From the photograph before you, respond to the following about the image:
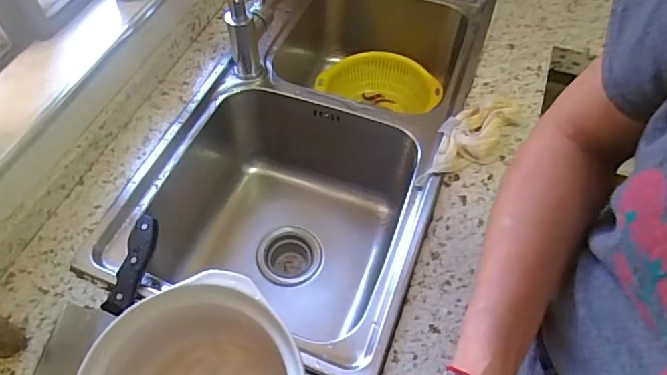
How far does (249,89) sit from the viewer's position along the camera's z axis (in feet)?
2.607

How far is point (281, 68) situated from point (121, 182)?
0.526m

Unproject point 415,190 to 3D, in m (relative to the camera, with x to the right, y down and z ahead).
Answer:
(0.112, 0.004, 0.691)

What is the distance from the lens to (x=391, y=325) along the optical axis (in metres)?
0.567

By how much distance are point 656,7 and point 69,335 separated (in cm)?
61.7

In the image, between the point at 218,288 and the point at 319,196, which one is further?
the point at 319,196

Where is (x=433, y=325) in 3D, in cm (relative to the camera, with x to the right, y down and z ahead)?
(11.3, 15.7, 57.1)

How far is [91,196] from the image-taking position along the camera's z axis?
2.155ft

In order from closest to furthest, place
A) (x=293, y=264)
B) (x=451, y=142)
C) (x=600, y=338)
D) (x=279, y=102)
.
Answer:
(x=600, y=338)
(x=451, y=142)
(x=279, y=102)
(x=293, y=264)

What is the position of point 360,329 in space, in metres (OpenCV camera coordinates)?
(0.031, 0.168, 0.586)

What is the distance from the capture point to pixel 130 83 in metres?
0.724

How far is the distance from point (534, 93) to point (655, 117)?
51.0 centimetres

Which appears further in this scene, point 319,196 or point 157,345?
point 319,196

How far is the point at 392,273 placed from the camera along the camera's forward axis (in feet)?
2.020

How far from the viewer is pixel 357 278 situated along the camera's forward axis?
86.1 centimetres

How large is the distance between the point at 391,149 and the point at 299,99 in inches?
6.69

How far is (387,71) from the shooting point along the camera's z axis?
1.013 metres

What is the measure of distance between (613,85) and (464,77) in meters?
0.501

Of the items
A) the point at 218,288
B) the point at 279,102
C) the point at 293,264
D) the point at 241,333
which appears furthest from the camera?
the point at 293,264

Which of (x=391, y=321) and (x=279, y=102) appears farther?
(x=279, y=102)

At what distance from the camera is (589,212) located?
1.254ft

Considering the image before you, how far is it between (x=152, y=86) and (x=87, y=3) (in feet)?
0.494

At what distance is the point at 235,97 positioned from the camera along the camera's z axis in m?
0.794
